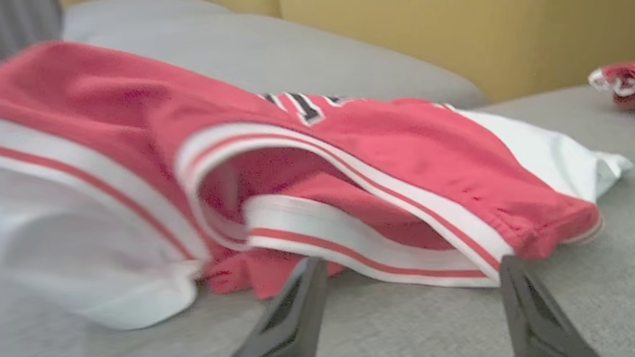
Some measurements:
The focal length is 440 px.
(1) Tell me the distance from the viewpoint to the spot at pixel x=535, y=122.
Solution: approx. 14.9 inches
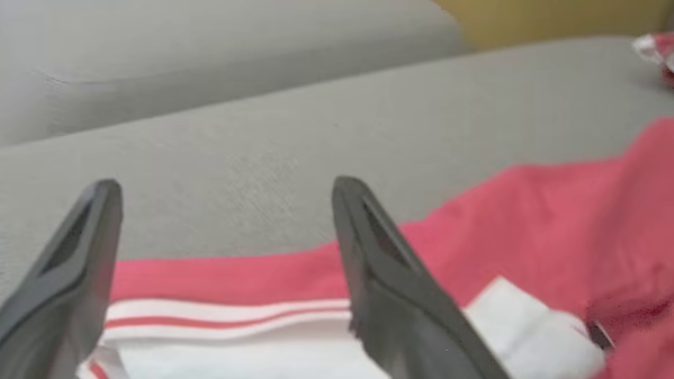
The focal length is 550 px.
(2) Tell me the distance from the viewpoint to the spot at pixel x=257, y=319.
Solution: approx. 7.4 inches
